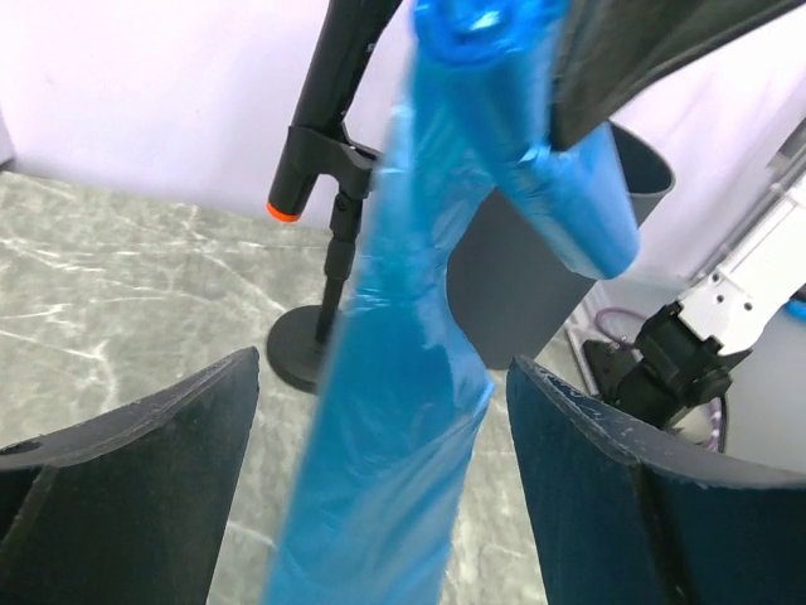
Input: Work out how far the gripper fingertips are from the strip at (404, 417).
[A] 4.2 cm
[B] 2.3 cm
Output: A
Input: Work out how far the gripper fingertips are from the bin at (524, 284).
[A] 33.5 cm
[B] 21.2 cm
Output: A
